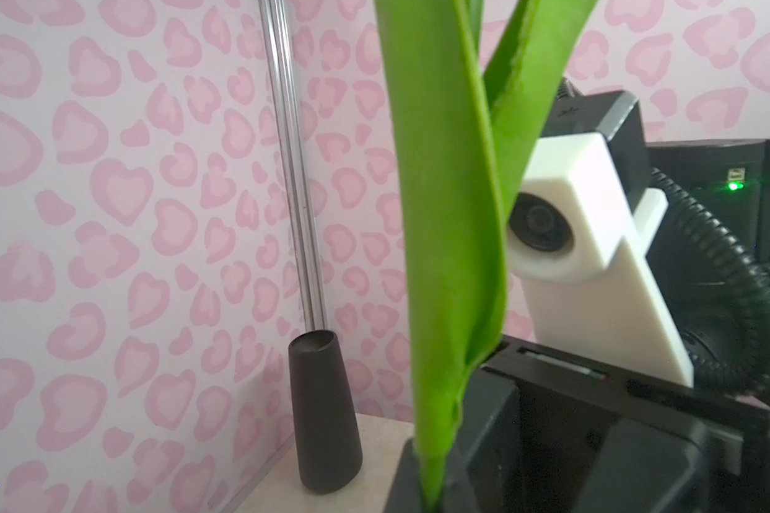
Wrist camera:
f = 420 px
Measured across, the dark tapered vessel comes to 8.8 centimetres.
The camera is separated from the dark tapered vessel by 60.7 centimetres.
